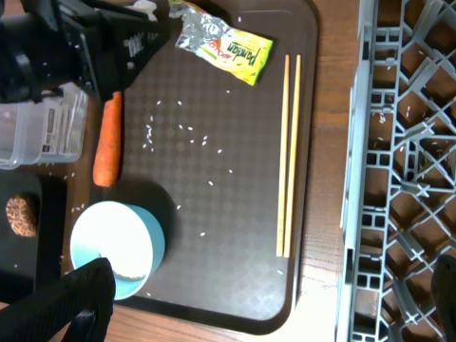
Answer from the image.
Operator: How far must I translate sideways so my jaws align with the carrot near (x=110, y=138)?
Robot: 8.7 in left
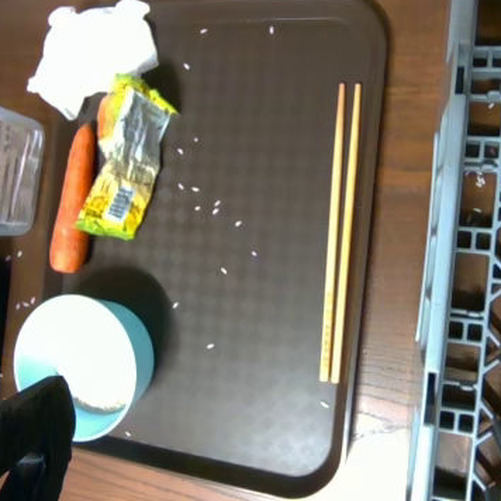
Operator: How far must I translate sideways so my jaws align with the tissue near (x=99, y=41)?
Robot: 7.5 in left
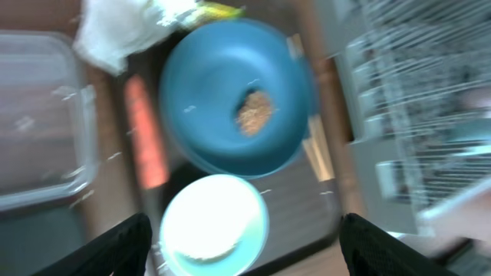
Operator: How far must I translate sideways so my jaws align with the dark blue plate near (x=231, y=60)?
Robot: 0.9 in left
